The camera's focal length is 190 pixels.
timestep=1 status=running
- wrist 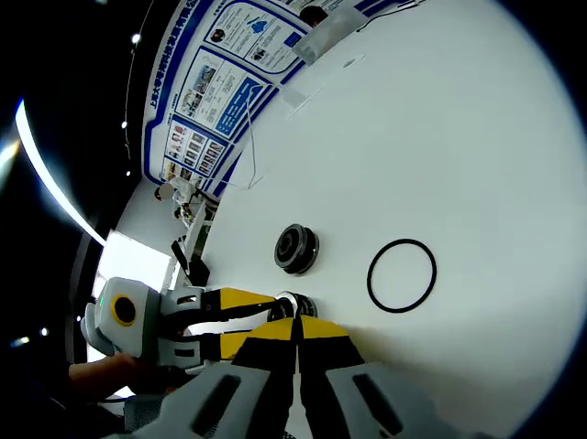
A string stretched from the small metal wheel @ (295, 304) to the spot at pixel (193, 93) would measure 288 cm.
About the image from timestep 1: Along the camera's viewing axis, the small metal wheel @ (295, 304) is 13 cm out.
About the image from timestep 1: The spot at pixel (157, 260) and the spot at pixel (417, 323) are 453 cm apart.
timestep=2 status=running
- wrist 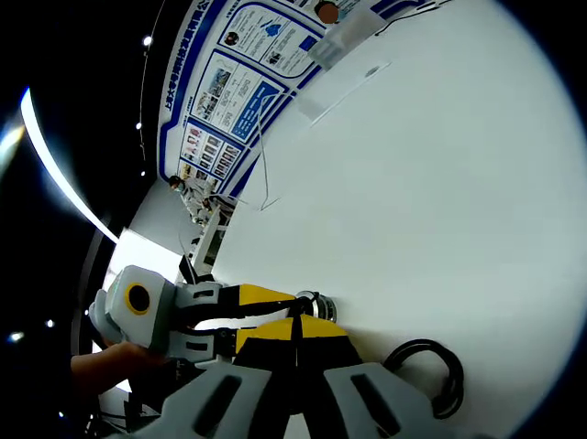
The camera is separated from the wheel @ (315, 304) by 13 cm.
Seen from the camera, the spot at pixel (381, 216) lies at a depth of 14 cm.
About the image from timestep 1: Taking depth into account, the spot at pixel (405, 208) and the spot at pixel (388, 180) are 3 cm apart.
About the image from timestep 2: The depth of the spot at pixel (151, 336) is 11 cm.
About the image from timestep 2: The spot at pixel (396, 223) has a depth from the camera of 13 cm.
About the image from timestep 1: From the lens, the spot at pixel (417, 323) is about 8 cm away.
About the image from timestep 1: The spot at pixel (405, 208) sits 11 cm from the camera.
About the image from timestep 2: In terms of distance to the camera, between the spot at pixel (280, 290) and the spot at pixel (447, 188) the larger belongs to the spot at pixel (280, 290).
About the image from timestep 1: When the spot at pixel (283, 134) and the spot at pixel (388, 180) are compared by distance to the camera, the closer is the spot at pixel (388, 180).
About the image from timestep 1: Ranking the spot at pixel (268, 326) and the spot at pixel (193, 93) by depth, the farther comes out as the spot at pixel (193, 93).
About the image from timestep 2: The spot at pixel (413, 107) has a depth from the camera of 15 cm.
